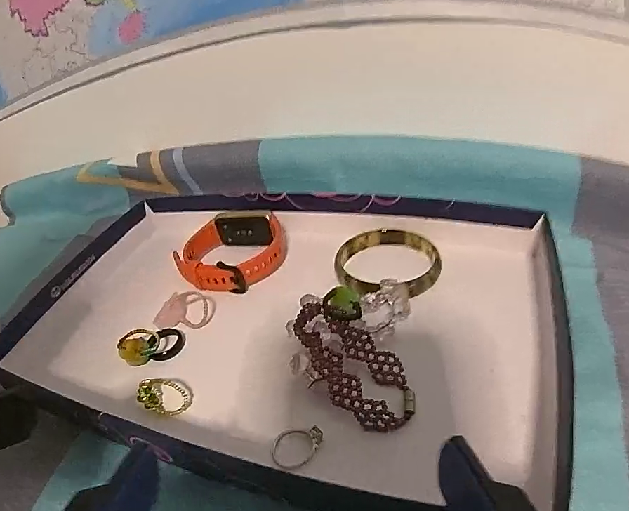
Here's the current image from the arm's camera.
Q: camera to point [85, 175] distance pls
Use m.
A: 0.439 meters
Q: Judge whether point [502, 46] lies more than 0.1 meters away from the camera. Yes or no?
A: yes
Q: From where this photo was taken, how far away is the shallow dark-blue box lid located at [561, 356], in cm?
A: 15.2 centimeters
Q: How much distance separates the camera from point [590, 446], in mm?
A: 137 millimeters
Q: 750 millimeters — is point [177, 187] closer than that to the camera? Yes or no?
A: yes
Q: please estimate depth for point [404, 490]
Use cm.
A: 13.8 centimeters
